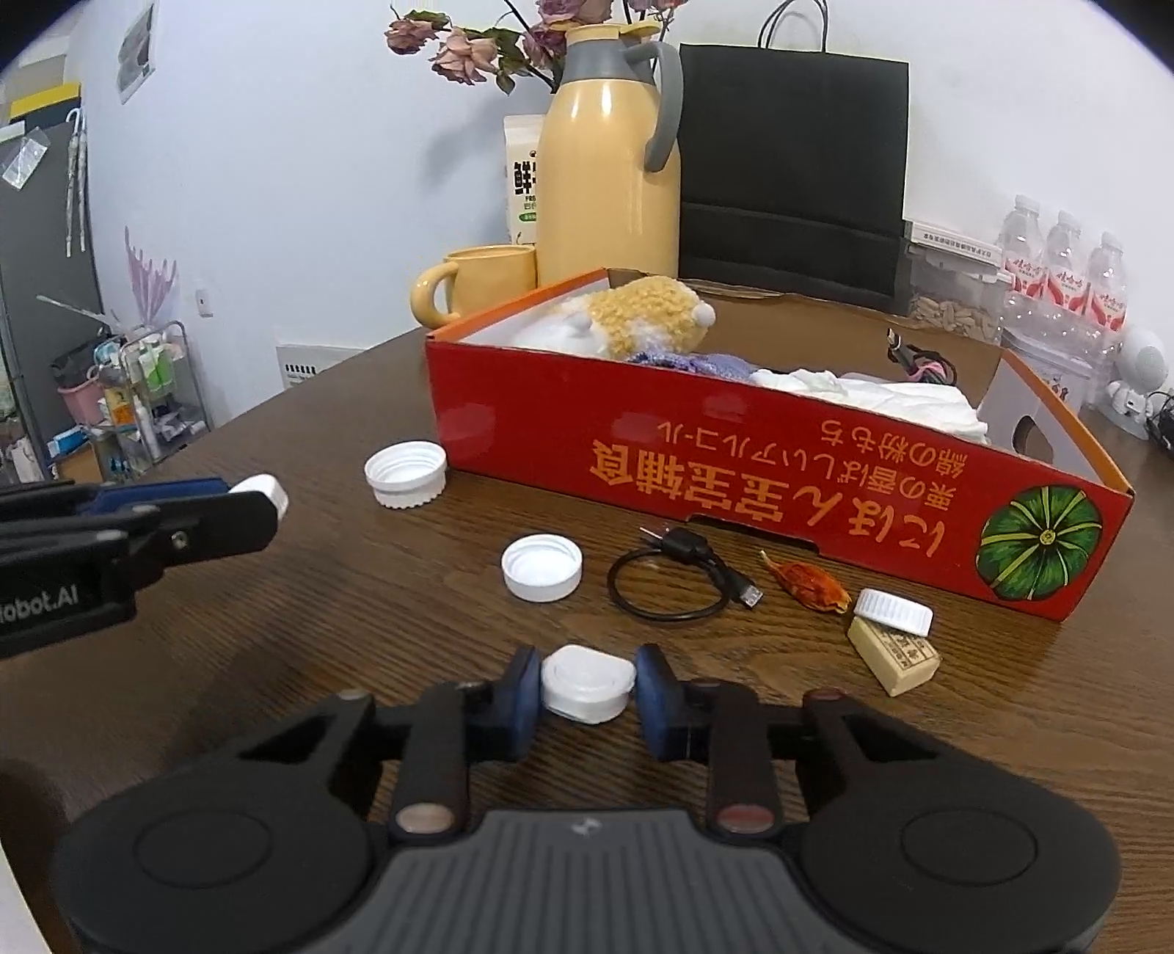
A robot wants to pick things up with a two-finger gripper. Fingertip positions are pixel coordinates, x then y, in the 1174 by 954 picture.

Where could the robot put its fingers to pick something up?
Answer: [[825, 653], [946, 636]]

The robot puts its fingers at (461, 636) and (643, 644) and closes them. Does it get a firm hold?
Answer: No

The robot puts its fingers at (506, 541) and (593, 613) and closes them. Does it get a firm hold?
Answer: Yes

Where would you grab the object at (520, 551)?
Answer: [[470, 579], [613, 570]]

